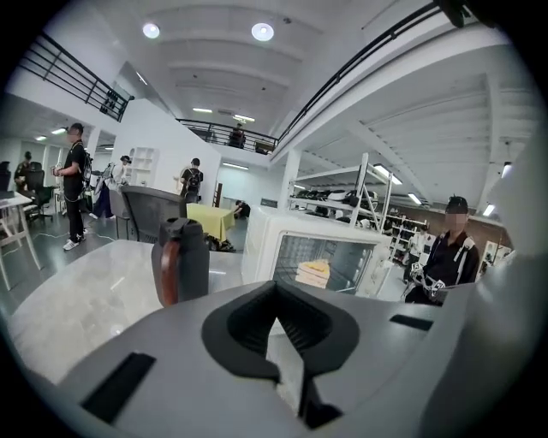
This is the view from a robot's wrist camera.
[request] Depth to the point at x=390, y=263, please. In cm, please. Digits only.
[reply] 175.5
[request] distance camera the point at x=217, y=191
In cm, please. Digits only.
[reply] 468.8
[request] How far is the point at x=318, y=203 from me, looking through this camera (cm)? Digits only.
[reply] 174.1
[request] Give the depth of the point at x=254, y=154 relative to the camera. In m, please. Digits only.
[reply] 4.716
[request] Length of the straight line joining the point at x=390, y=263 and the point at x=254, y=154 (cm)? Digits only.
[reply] 523.9
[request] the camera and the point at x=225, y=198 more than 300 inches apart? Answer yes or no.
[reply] no
